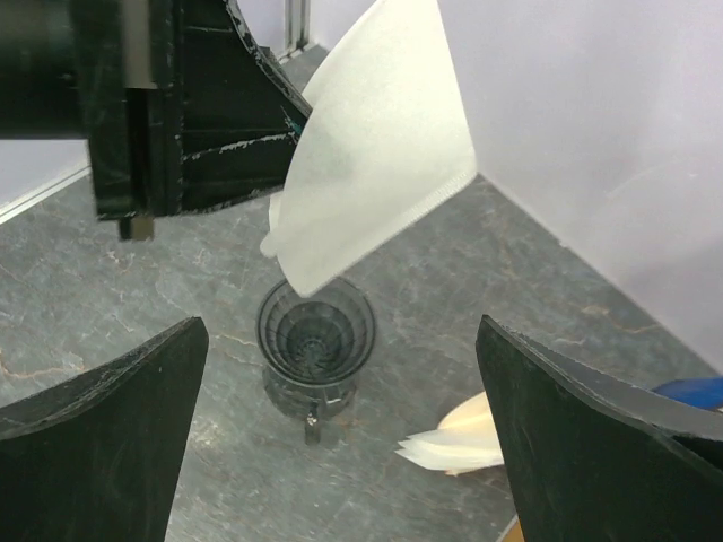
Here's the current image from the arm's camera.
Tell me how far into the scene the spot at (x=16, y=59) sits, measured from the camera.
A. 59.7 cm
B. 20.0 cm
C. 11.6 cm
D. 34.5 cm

C.

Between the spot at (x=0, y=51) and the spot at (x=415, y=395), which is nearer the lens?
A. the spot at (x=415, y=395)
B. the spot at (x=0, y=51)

B.

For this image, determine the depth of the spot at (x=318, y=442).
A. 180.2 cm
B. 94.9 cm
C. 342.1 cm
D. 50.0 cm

D.

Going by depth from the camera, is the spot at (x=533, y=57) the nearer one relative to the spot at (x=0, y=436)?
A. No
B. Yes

A.

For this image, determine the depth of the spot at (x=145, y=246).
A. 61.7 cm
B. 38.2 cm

A.

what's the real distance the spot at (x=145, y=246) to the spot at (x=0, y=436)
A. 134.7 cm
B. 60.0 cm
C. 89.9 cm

B.

